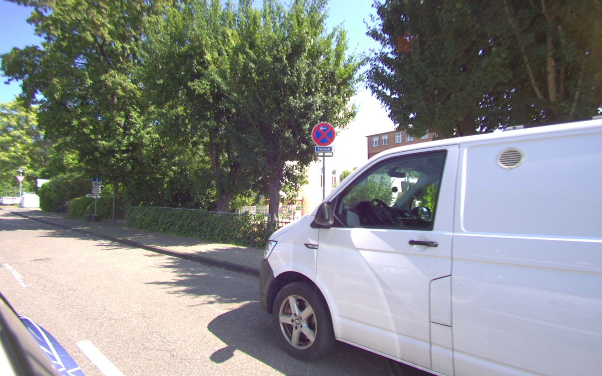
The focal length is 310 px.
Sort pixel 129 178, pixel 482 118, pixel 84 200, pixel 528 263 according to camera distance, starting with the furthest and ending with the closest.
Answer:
1. pixel 84 200
2. pixel 129 178
3. pixel 482 118
4. pixel 528 263

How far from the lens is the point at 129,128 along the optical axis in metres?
16.5

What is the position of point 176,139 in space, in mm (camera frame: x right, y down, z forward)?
(-4228, -1629, 11018)

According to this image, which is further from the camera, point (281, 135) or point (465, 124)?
point (281, 135)

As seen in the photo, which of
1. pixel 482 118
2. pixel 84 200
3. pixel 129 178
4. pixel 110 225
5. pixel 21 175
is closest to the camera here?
pixel 482 118

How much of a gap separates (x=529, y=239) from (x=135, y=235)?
52.2 feet

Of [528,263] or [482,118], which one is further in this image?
[482,118]

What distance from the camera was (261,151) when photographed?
33.2 ft

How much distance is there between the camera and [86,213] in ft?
66.4

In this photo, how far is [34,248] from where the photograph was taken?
12274 mm

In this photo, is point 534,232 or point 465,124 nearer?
point 534,232

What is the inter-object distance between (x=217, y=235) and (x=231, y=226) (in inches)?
29.0

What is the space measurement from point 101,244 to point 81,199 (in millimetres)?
15245

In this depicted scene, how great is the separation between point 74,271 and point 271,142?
6403 millimetres

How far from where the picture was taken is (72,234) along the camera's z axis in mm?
17642

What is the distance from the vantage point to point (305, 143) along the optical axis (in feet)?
33.0

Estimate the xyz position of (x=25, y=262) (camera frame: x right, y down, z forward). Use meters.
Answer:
(-8.12, 2.20, 9.37)

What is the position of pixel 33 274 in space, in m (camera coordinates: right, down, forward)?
(-6.57, 2.12, 7.83)

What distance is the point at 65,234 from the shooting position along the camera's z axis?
17544 millimetres

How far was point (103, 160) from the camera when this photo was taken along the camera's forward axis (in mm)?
15080

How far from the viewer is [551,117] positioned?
15.9 ft

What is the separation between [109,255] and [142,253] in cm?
119

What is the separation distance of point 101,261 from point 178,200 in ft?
23.9
